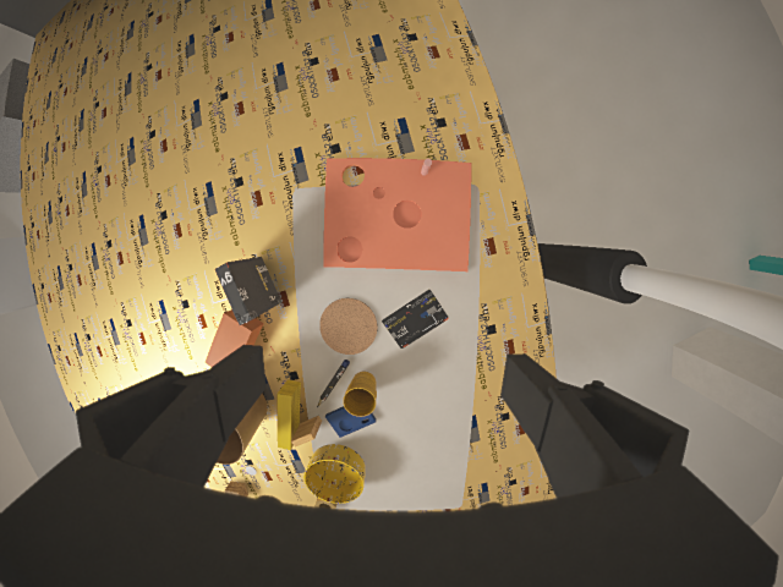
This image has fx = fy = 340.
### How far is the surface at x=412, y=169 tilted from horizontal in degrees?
0

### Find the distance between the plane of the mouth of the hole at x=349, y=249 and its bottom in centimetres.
0.7

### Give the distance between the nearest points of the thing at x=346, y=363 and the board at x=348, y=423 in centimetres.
1.9

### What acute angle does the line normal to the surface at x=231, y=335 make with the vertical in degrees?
0

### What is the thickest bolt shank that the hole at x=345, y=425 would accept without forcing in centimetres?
2.3

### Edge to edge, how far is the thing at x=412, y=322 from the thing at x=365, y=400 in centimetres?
6.1

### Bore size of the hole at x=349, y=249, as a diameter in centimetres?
3.7

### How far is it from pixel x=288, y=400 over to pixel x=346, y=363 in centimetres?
10.5

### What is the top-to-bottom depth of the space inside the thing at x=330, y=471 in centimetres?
4.6

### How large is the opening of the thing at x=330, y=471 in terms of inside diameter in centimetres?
9.8

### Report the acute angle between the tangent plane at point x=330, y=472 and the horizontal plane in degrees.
0

